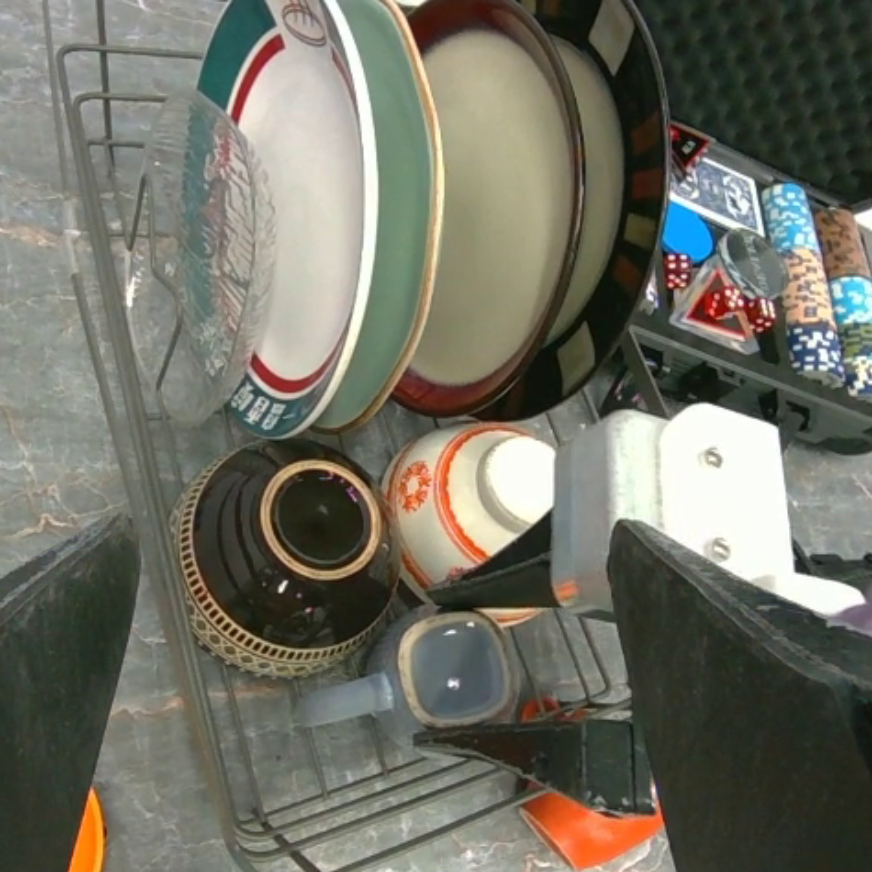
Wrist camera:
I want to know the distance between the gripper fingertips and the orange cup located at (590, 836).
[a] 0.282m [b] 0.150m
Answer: a
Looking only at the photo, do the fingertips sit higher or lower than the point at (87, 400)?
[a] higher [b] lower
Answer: b
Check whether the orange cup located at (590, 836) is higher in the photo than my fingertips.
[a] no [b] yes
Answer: a
